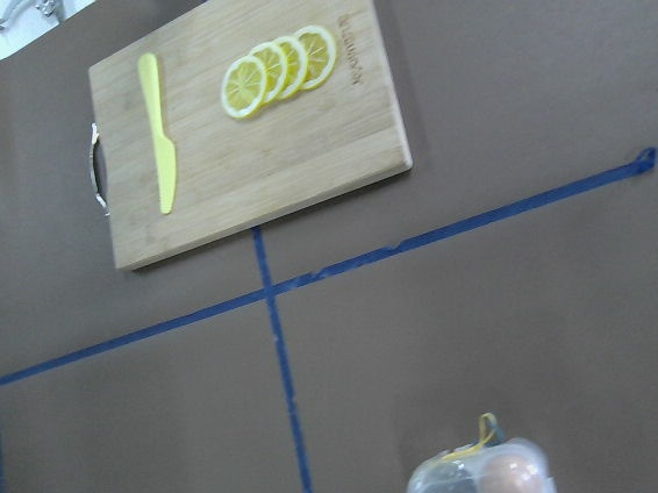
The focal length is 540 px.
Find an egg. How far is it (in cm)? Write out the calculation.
Position in the image: (509, 479)
Opposite edges: (480, 486), (540, 486)
Span in the image = 540 - 480 = 60 px
Physical span ~ 4.3 cm
Depth = focal length * physical span / span in the image = 540 * 4.3 / 60 = 38.7 cm
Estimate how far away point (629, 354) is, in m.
0.402
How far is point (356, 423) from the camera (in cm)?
47.6
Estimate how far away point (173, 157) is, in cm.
55.2
